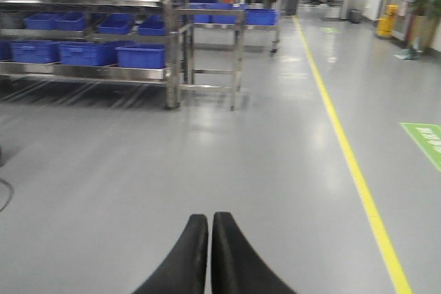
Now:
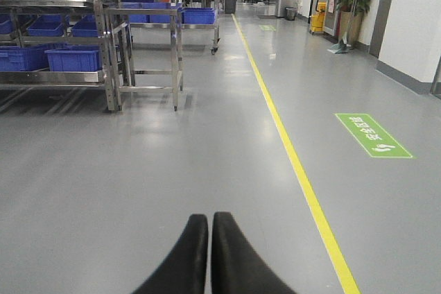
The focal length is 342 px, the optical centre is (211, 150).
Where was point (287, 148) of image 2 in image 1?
[346, 155]
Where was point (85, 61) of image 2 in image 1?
[151, 59]
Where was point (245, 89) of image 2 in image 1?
[304, 92]
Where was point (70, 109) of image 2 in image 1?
[133, 103]
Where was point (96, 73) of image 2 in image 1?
[160, 71]
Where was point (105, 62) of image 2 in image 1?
[169, 60]
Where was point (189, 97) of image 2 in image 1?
[246, 98]
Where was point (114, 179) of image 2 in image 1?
[170, 173]
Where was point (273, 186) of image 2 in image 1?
[329, 192]
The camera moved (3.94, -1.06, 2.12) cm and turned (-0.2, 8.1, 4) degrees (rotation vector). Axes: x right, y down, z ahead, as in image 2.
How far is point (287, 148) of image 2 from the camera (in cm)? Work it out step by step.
Match in image 1: (346, 155)
Lens distortion: small
Corrected for the turn = (346, 155) rotated by (0.2, -8.1, -4) degrees = (293, 146)
Parallax in x = 293 − 287 = 6 px, too small to triangulate
Depth ≈ 226.1 cm
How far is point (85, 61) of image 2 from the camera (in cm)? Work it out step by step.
Match in image 1: (151, 59)
Lens distortion: small
Corrected for the turn = (151, 59) rotated by (0.2, -8.1, -4) degrees = (93, 61)
Parallax in x = 93 − 85 = 8 px, too small to triangulate
Depth ≈ 249.2 cm
